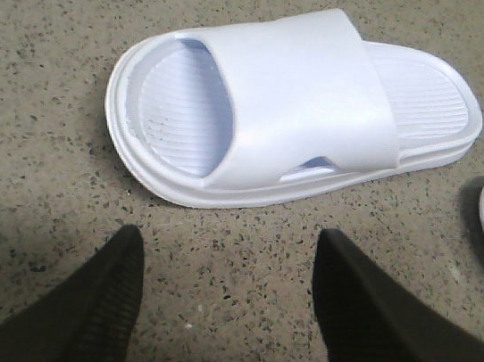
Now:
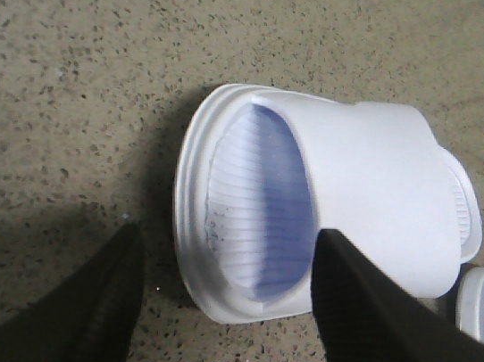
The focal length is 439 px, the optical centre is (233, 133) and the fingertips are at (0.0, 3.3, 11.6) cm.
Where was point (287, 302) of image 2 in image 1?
[220, 172]
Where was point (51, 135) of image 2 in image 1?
[19, 94]
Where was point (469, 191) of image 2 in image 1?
[460, 83]
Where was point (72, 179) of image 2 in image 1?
[41, 122]
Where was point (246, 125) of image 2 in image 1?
[180, 59]
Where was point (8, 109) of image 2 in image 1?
out of view
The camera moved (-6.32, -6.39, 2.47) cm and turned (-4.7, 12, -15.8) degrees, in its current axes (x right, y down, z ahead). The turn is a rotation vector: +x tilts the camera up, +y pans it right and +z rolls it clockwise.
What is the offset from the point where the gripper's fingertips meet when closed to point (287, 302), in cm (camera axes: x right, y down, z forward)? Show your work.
Same point in image 1: (220, 172)
Lens distortion: small
Corrected for the turn = (220, 172) rotated by (4.7, -12, 15.8) degrees = (122, 119)
Parallax in y = 119 − 302 = -183 px
Pixels from centre = 119 − 133 = -14 px
Depth = (focal length × move down − pixels from centre × move ahead) ÷ parallax = (439 × (-6.39) − (-14) × 2.47) ÷ (-183) = (-2805.21 − (-34.58)) ÷ (-183) = -2770.63 ÷ (-183) = 15.1 cm
Right of the camera = (x − centre x) × depth ÷ focal length = (287 − 233) × 15.1 ÷ 439 = 1.9 cm
Down from the camera = (y − centre y) × depth ÷ focal length = (302 − 133) × 15.1 ÷ 439 = 5.8 cm
Offset = (right, down, depth) − fingertips = (1.9, 5.8, 15.1) − (0.0, 3.3, 11.6) = (1.9, 2.5, 3.5) cm
Would closing now pinch that exact spot? no
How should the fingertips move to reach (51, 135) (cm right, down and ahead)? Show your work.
Same point in image 1: (19, 94)
Lens distortion: small
Corrected for the turn = (19, 94) rotated by (4.7, -12, 15.8) degrees = (-86, -30)
Parallax in y = -30 − 135 = -165 px
Pixels from centre = -30 − 133 = -163 px
Depth = (focal length × move down − pixels from centre × move ahead) ÷ parallax = (439 × (-6.39) − (-163) × 2.47) ÷ (-165) = (-2805.21 − (-402.61)) ÷ (-165) = -2402.6 ÷ (-165) = 14.6 cm
Right of the camera = (x − centre x) × depth ÷ focal length = (51 − 233) × 14.6 ÷ 439 = -6.1 cm
Down from the camera = (y − centre y) × depth ÷ focal length = (135 − 133) × 14.6 ÷ 439 = 0.1 cm
Offset = (right, down, depth) − fingertips = (-6.1, 0.1, 14.6) − (0.0, 3.3, 11.6) = (-6.1, -3.2, 3.0) cm
Would closing now pinch that exact spot? no
